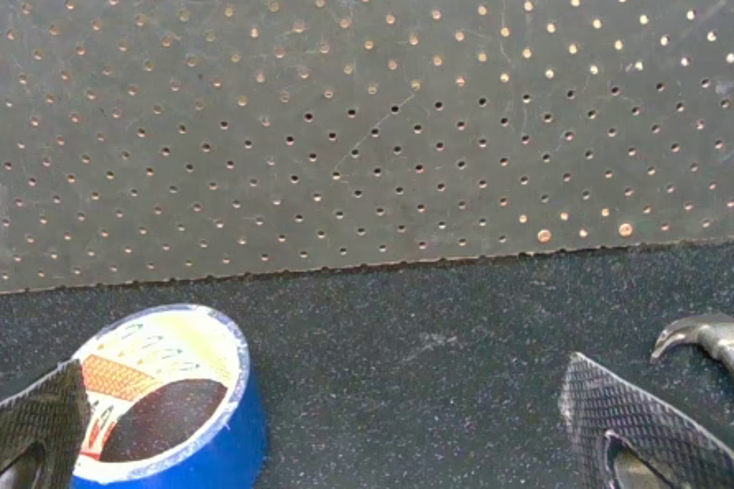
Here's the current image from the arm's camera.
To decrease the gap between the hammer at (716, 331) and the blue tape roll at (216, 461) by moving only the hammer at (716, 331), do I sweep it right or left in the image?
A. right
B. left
B.
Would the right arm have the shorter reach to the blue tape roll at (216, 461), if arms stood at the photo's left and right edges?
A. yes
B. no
B.
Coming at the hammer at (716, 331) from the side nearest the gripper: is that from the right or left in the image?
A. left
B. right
A.
